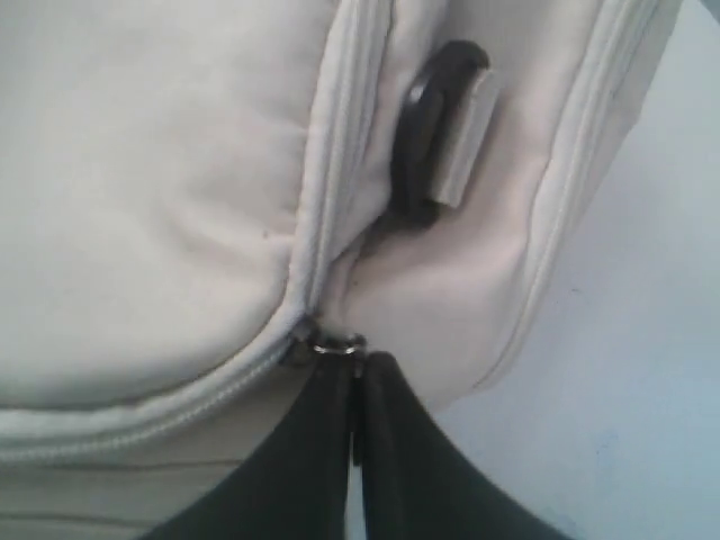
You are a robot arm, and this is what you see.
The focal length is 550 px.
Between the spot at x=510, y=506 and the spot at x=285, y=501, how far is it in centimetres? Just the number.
2.7
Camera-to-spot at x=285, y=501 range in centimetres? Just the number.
6.5
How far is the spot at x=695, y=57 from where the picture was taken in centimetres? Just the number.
40.8
